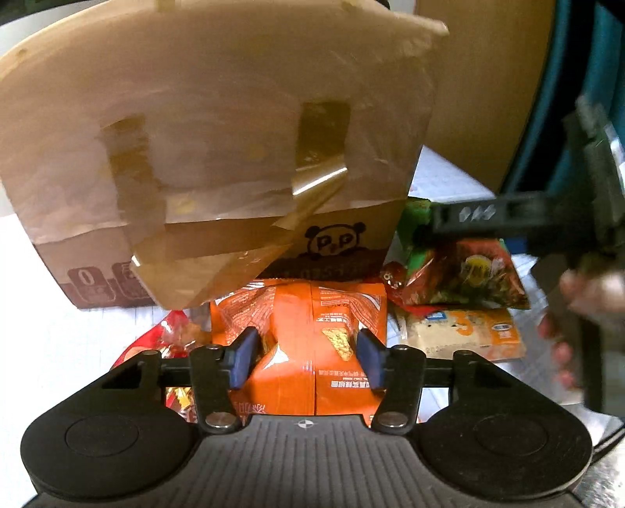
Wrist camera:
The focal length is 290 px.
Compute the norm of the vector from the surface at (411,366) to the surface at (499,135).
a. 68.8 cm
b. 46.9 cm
a
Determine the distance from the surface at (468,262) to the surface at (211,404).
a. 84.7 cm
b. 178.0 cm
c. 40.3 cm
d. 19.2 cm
d
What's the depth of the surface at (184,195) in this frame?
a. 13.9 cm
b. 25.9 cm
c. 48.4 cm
a
